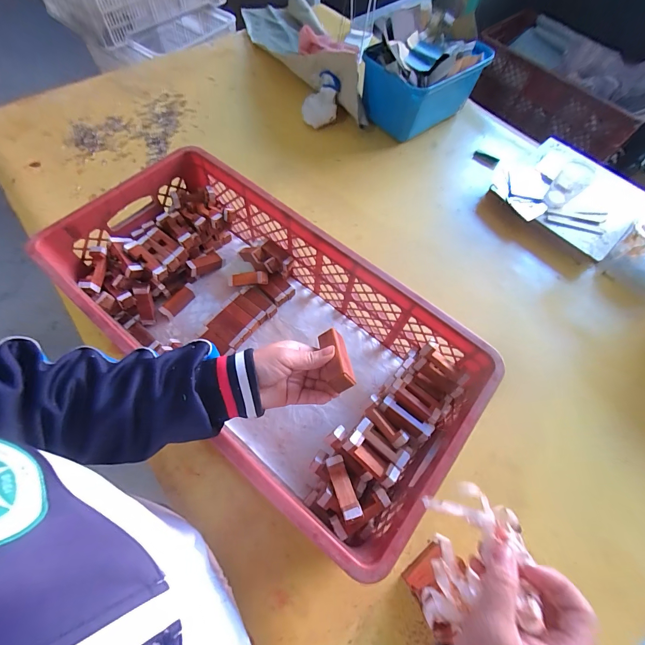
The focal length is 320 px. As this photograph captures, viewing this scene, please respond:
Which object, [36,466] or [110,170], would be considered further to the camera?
[110,170]

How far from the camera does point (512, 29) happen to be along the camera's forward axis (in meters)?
1.233

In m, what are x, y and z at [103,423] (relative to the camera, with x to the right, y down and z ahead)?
(-0.196, 0.090, 0.287)

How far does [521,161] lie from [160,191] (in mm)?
859

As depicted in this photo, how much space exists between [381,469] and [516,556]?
0.202 meters

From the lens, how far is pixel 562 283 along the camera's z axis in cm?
72.8

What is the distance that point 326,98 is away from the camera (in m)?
0.858

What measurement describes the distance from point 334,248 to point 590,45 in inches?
54.17

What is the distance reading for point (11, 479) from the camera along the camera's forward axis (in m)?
0.172

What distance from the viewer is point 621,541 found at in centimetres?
51.7

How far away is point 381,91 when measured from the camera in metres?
0.799

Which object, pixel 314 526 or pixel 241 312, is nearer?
pixel 314 526

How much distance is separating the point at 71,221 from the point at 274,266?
32.3 cm

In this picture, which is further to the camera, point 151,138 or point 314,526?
point 151,138

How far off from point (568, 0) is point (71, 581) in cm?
188.6

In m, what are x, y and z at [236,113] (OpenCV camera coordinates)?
(-0.250, -0.607, 0.928)

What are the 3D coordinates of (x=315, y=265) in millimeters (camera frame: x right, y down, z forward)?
(-13, -103, 576)

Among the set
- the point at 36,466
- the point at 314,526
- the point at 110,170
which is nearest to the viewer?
the point at 36,466

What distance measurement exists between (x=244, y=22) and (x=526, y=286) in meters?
1.204

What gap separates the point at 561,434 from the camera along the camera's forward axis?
0.583 meters

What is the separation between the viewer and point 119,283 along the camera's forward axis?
0.543 m

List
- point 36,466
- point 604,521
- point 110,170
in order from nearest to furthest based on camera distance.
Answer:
point 36,466 → point 604,521 → point 110,170

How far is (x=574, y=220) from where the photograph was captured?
29.48 inches
